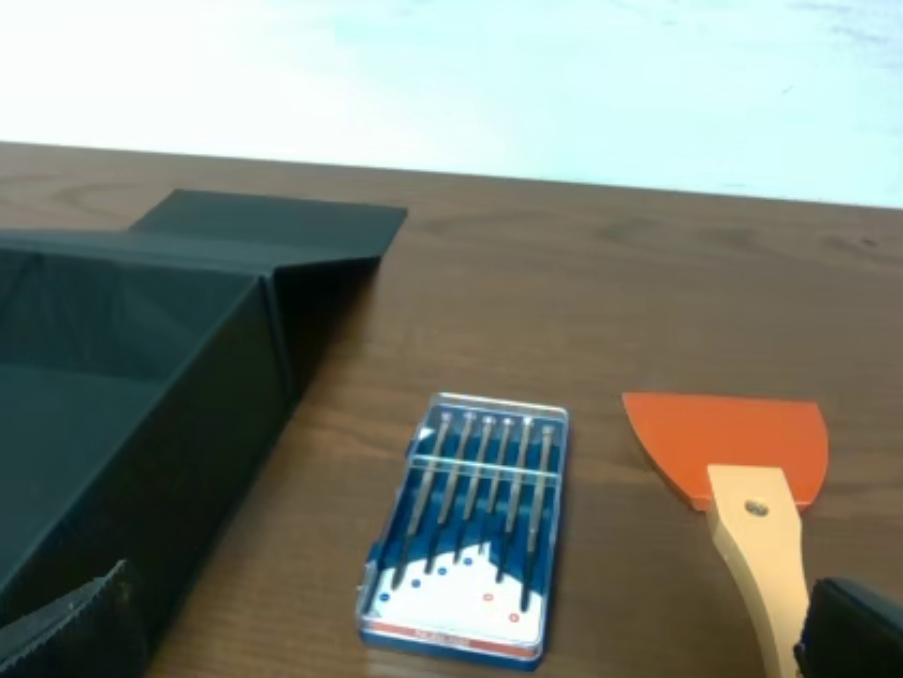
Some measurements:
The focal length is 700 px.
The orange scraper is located twenty-eight centimetres from the end effector's fingertips.
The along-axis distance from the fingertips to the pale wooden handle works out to seventeen centimetres.
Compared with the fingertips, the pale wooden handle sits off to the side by twelve centimetres right.
